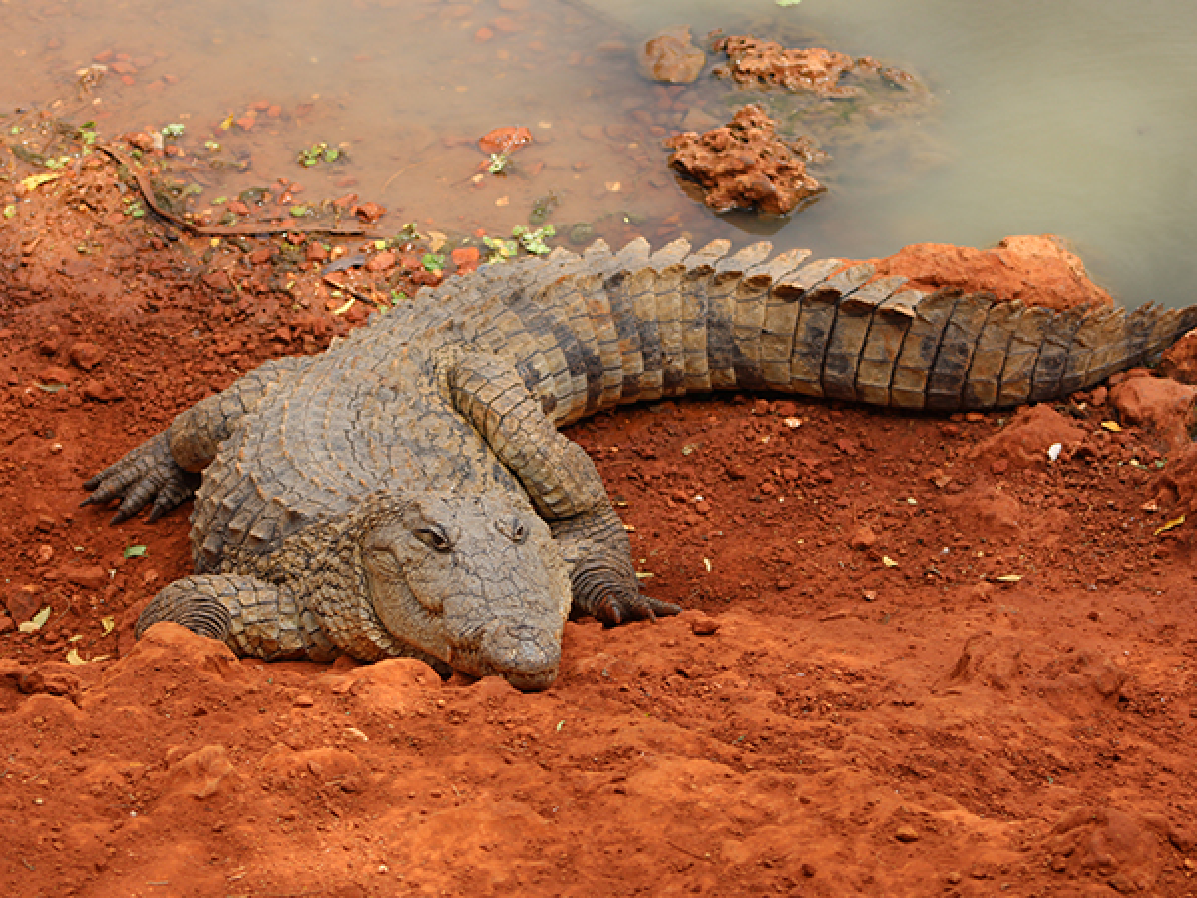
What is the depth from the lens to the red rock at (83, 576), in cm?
503.1
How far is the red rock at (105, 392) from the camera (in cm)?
599.0
